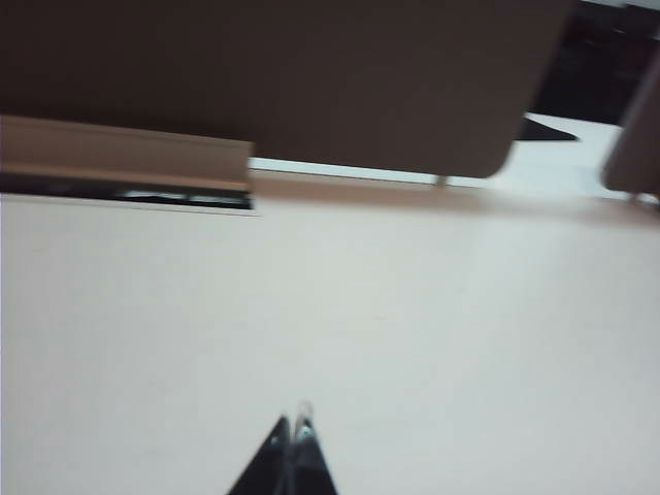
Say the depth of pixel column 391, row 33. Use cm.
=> 61.2 cm
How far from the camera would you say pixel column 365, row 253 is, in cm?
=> 53.2 cm
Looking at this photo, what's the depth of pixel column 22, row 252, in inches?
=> 16.6 in
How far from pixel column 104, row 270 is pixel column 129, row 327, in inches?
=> 3.3 in
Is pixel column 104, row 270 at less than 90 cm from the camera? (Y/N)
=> Y
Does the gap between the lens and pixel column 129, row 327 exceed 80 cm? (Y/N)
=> N
